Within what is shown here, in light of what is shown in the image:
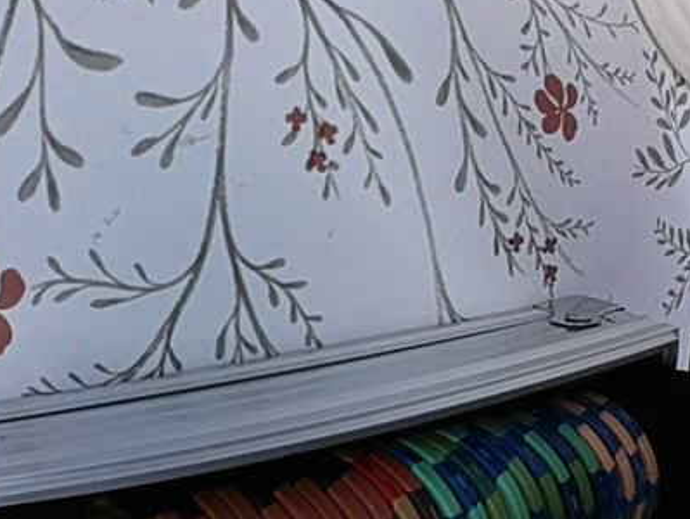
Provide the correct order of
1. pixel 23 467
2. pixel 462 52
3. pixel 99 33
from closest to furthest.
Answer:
pixel 23 467 < pixel 99 33 < pixel 462 52

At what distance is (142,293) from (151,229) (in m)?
0.01

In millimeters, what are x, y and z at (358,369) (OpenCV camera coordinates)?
(3, 19, 103)

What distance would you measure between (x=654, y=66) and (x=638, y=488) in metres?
0.10

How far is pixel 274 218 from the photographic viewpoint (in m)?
0.11

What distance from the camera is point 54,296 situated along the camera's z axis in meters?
0.10

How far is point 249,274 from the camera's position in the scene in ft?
0.35

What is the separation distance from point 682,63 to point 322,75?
97 mm

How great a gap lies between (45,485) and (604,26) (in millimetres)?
150

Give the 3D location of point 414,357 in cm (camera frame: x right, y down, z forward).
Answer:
(1.3, 1.8, 10.8)

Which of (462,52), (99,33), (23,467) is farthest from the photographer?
(462,52)

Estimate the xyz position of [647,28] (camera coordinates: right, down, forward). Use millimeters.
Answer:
(79, -60, 132)

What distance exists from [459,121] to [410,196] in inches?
0.75

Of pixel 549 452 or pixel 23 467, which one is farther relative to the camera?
pixel 549 452

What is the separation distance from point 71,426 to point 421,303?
72 millimetres

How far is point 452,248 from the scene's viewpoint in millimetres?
122

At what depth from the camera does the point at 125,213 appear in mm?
97

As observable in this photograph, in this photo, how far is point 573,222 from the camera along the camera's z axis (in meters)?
0.13

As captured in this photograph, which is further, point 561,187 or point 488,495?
point 561,187

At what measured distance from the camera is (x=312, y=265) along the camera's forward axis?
0.11 meters

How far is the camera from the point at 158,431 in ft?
0.27

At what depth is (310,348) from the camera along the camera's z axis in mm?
114

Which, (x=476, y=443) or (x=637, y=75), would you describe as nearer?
(x=476, y=443)
